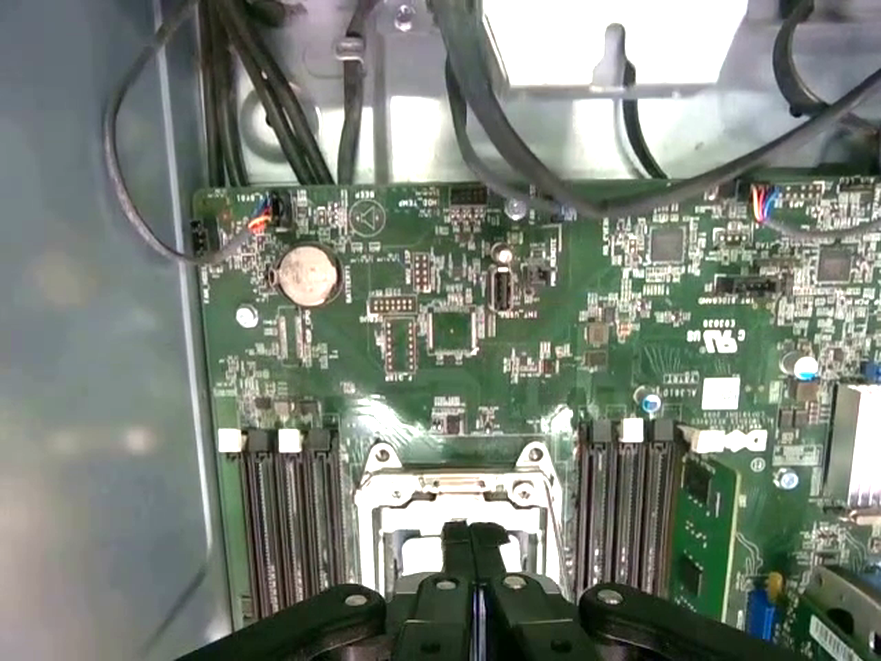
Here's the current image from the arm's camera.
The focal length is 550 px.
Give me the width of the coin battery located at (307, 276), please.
around 20 mm
